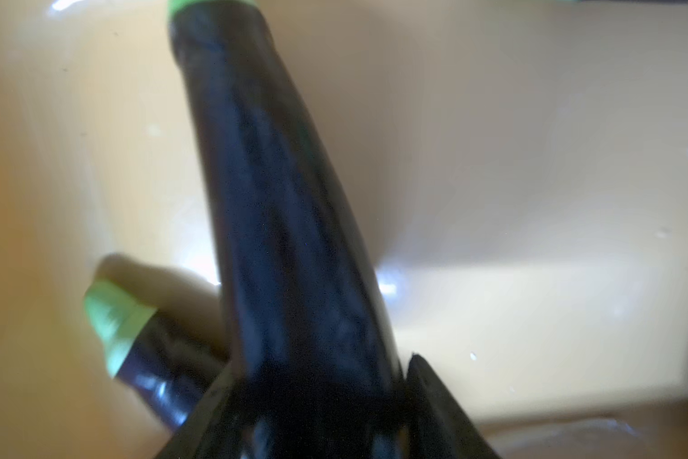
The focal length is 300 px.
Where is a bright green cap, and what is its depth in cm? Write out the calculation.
Position in the image: (119, 316)
Edge pixels: (86, 312), (133, 342)
Apparent size = sqrt((133 - 86)^2 + (342 - 312)^2) = 56 px
Actual size: about 2.2 cm
Depth = focal length * actual size / apparent size = 300 * 2.2 / 56 = 11.8 cm
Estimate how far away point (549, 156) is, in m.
0.112
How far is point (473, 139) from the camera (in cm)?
11.0
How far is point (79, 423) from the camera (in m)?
0.143
